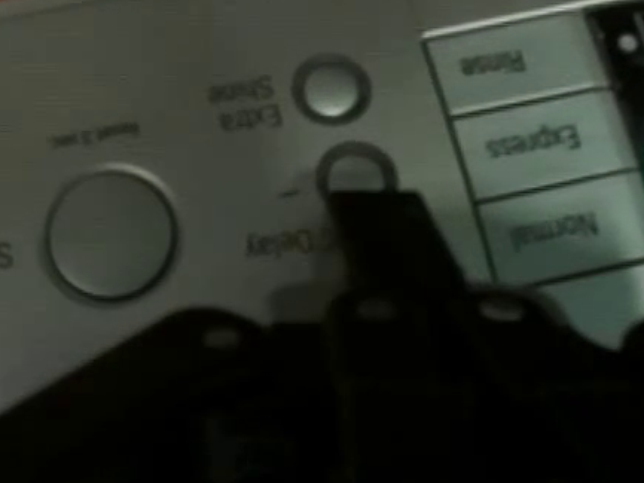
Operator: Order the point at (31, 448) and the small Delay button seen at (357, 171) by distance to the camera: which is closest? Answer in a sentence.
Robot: In the depth comparison of the point at (31, 448) and the small Delay button seen at (357, 171), the closer one is the point at (31, 448).
